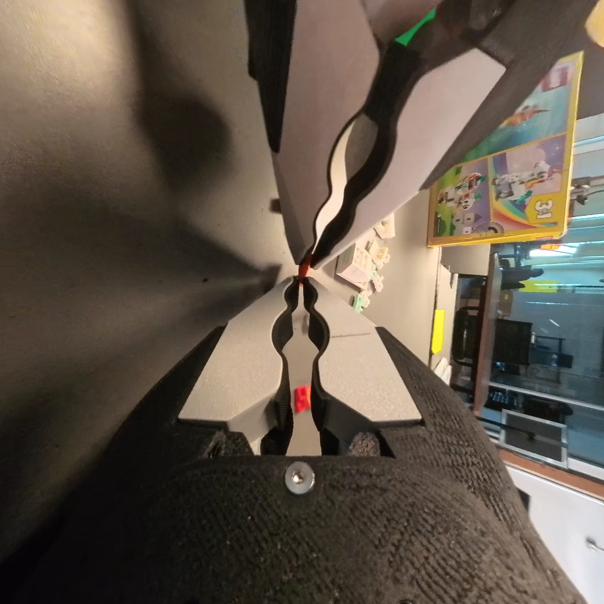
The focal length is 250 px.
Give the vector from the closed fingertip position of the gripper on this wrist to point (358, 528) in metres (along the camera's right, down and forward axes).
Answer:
(0.010, 0.052, -0.110)

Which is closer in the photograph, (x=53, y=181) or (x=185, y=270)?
(x=53, y=181)

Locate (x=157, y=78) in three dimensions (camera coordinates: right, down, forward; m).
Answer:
(-0.056, -0.087, 0.099)

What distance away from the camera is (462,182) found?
34.1 cm

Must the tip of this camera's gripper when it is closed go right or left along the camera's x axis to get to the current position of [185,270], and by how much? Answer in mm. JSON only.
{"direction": "left", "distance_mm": 51}

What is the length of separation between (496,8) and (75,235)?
139 millimetres

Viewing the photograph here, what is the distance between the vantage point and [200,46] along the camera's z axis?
0.110 metres

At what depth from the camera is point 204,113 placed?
11.4 cm

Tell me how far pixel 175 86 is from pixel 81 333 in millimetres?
103

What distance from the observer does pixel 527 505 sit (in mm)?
1773

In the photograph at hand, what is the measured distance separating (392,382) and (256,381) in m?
0.040

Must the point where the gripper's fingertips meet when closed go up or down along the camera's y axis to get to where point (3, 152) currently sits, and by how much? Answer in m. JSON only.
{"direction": "up", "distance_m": 0.029}

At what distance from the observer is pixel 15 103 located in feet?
0.237

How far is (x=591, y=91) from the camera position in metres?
1.313

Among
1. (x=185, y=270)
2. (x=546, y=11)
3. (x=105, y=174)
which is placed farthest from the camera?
(x=185, y=270)

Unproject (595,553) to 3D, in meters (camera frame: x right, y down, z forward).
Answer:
(5.022, 4.305, 4.343)

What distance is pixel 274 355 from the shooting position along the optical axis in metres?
0.083

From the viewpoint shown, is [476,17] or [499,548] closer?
[499,548]

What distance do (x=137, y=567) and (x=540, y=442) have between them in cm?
222.6

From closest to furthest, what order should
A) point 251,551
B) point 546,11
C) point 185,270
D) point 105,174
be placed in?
point 251,551 → point 546,11 → point 105,174 → point 185,270

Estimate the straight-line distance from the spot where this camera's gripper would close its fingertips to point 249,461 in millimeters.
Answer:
111

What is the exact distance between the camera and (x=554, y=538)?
4656mm

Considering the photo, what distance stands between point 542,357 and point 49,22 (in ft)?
21.499

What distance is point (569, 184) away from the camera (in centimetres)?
27.9

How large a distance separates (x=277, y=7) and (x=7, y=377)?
0.408 feet

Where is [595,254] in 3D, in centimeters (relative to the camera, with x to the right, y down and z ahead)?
(512.8, -83.8, 442.5)
